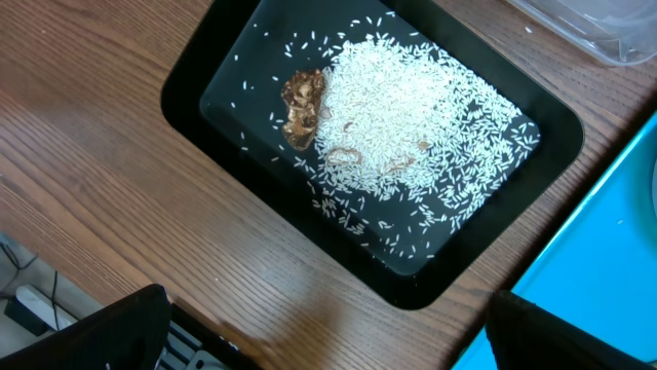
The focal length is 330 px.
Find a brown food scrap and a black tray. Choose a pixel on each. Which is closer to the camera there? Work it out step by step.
Brown food scrap: pixel (302, 93), depth ≈ 25.4 cm
Black tray: pixel (409, 282), depth ≈ 28.8 cm
Comparison: 25.4 < 28.8
Closer: brown food scrap
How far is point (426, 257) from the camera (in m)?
0.287
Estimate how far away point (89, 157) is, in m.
0.333
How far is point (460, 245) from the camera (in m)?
0.271
